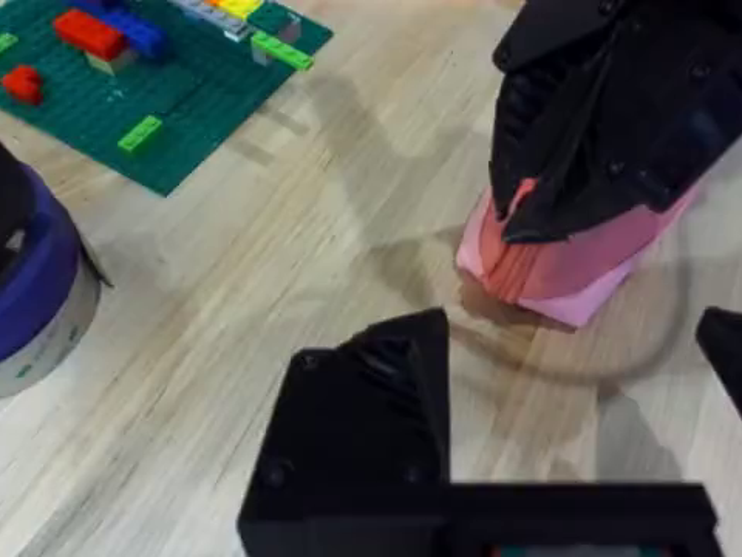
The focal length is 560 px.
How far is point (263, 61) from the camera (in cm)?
28.7
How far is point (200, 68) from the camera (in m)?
0.330
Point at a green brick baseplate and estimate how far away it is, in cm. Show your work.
Location: (268, 44)
Edge pixels: (252, 35), (310, 66)
Apparent size = √((310 - 252)² + (66 - 35)²) = 66 px
True size ≈ 3.3 cm
Distance from the camera = focal length · true size / apparent size = 560 · 3.3 / 66 = 28.0 cm
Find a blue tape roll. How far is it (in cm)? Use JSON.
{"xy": [6, 317], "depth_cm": 20.5}
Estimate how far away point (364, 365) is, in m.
0.160
